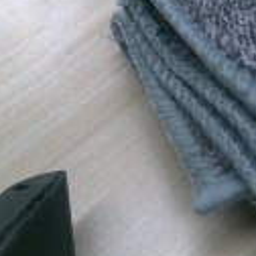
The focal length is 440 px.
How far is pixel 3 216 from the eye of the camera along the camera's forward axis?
0.07m

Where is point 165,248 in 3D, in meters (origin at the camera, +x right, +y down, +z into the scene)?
(0.009, 0.029, 0.104)

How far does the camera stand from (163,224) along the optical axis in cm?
10.7

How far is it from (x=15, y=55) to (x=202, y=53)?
0.07 metres

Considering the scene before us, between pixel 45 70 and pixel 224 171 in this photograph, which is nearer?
pixel 224 171

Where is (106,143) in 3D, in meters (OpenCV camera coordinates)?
(-0.005, 0.004, 0.123)

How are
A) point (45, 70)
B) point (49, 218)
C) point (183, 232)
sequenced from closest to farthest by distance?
point (49, 218) < point (183, 232) < point (45, 70)

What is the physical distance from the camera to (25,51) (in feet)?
0.48

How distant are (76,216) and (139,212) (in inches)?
0.62

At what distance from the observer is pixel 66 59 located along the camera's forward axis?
14.1 cm

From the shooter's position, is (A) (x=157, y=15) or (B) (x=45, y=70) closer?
(A) (x=157, y=15)

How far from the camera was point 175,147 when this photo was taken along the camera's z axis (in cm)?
10.9

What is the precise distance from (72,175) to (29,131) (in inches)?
0.75

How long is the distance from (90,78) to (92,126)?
0.69 inches

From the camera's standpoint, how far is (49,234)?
3.26 inches

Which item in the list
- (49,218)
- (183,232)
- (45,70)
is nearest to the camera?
(49,218)

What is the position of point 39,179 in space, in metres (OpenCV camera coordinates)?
(-0.017, 0.010, 0.089)

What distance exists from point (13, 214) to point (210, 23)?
6.0 cm

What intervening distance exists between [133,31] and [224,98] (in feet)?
0.13

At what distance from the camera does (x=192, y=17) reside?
0.334 feet

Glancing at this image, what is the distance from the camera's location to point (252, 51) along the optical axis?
9.7 cm

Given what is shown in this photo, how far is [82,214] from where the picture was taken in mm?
112
